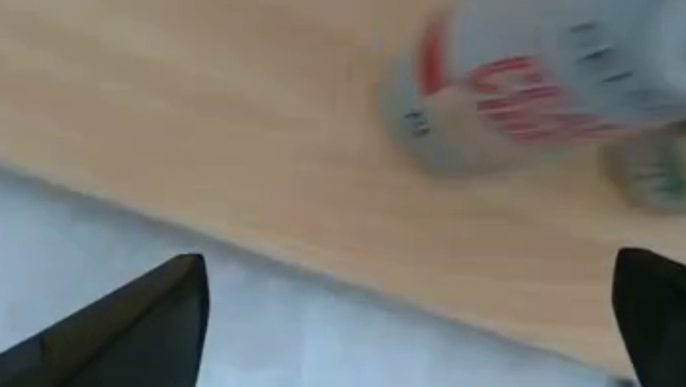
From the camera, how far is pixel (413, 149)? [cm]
22.4
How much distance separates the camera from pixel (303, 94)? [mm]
219
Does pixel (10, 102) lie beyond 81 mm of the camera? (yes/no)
yes
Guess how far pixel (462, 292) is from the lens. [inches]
9.1
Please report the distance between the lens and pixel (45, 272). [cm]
22.8
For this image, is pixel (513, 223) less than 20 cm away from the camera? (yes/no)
no
